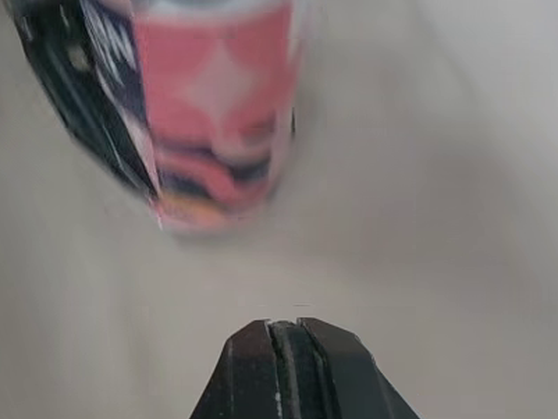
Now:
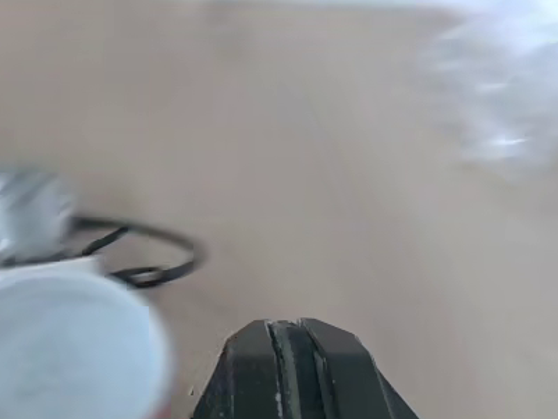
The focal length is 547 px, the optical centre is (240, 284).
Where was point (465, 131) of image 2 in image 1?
out of view
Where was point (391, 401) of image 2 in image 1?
on the gripper
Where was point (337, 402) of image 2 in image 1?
on the gripper
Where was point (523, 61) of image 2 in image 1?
out of view
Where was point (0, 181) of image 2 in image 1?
out of view
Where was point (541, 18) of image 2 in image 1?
out of view
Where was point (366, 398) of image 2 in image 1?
on the gripper
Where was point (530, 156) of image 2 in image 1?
out of view
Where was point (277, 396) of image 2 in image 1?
on the gripper
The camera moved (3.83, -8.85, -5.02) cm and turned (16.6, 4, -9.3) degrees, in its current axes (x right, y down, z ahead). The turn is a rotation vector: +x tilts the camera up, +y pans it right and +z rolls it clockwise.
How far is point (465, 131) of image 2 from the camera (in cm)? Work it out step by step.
In image 1: out of view, so can't triangulate
Depth by eye ≈ 52.2 cm
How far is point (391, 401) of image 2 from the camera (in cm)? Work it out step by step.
In image 1: it moves with the camera, so can't triangulate
Depth by eye ≈ 7.0 cm
